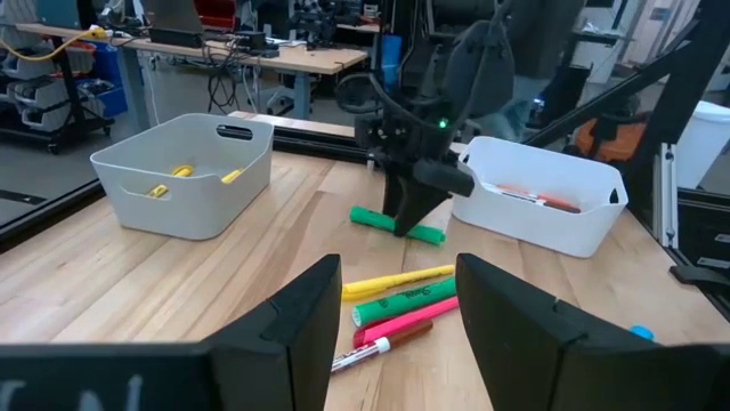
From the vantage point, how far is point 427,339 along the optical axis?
319 mm

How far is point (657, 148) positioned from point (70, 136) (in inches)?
125.58

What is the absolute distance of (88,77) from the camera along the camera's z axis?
275.4cm

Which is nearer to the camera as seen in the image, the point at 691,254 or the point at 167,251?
the point at 167,251

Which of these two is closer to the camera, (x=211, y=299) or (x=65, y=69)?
(x=211, y=299)

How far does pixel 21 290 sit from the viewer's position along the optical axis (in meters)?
0.324

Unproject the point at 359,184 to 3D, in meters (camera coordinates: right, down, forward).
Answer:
(-0.013, -0.037, 0.567)

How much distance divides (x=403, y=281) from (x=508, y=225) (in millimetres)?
175

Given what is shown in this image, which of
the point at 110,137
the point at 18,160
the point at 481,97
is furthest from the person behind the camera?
the point at 110,137

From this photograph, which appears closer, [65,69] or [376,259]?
[376,259]

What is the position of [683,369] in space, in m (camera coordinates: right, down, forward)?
(0.033, 0.017, 0.038)

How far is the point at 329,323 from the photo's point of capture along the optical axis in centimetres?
8.8

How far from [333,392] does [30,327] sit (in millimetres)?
249

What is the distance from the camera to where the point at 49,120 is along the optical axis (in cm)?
238.4

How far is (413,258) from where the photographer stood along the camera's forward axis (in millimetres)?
418

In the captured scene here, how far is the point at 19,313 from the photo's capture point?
30.3 cm

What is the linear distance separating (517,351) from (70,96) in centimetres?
323.9

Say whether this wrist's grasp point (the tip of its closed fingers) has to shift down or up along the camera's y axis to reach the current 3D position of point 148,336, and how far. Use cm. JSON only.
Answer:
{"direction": "down", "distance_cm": 8.4}

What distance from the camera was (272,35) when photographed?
2.371 meters

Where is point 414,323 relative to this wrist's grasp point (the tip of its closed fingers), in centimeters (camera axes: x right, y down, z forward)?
(3.1, 8.2, 21.5)

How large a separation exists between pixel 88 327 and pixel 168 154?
0.271 m

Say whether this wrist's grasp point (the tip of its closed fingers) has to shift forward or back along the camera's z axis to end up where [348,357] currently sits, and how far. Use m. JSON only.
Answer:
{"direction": "forward", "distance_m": 0.179}

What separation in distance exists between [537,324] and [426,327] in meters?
0.271

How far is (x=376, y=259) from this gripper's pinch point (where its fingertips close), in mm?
303

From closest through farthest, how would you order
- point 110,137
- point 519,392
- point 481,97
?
point 519,392
point 481,97
point 110,137

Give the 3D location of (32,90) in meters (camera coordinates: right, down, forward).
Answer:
(-2.076, -0.729, 2.263)

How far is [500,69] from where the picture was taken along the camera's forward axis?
318mm
